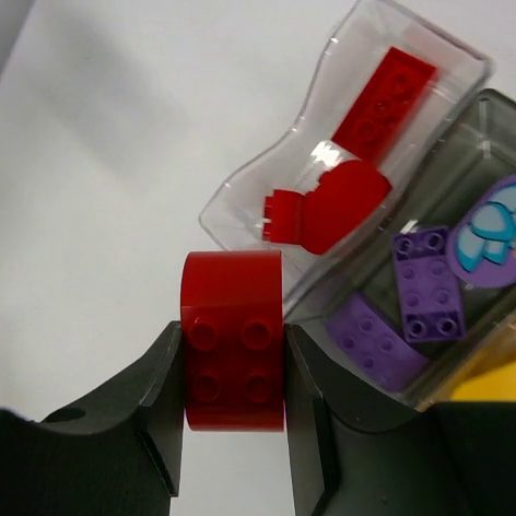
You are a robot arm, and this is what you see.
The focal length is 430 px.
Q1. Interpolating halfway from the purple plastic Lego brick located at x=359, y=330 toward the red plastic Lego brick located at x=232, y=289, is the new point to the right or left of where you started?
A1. Left

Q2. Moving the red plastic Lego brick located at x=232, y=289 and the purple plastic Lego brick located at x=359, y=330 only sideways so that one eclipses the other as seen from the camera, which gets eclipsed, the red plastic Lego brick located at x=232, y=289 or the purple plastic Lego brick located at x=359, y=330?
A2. The purple plastic Lego brick

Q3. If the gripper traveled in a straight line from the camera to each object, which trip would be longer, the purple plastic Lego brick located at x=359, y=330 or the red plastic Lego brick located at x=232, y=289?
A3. The purple plastic Lego brick

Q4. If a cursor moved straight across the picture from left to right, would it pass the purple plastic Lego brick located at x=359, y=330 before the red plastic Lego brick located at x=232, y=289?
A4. No

